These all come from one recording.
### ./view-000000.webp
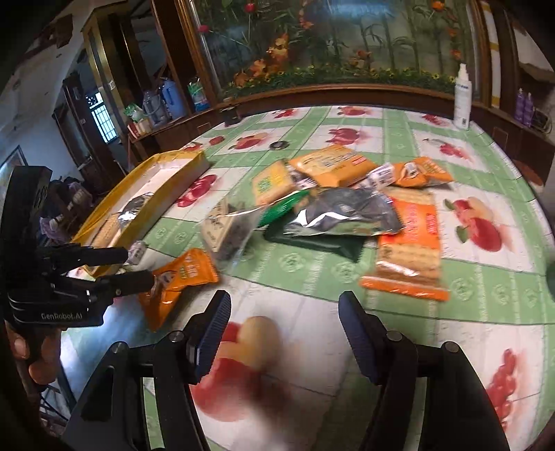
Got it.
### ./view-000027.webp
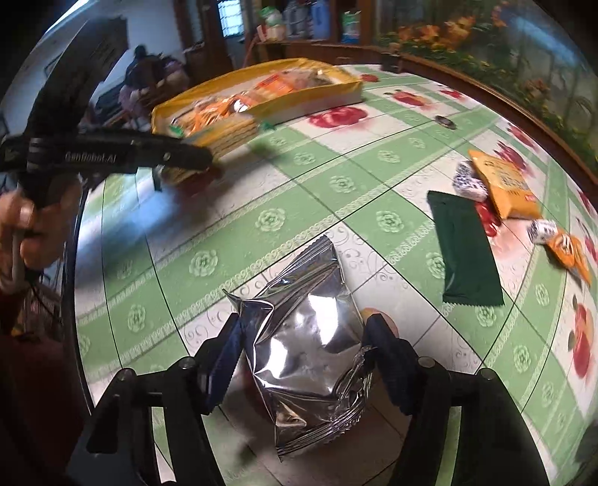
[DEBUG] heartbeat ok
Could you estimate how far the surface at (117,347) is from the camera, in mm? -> ~117 millimetres
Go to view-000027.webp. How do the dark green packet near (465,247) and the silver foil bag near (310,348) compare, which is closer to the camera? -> The silver foil bag
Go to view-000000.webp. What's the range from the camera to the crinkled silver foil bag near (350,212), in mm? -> ~165 millimetres
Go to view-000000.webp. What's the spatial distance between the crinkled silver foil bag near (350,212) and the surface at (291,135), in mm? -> ~305 millimetres
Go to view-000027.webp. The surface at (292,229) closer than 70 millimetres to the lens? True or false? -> False
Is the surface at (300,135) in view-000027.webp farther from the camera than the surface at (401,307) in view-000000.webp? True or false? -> True
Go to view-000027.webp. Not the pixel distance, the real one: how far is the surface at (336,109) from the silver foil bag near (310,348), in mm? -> ~301 millimetres
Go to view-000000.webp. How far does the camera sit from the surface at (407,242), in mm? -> ~148 millimetres
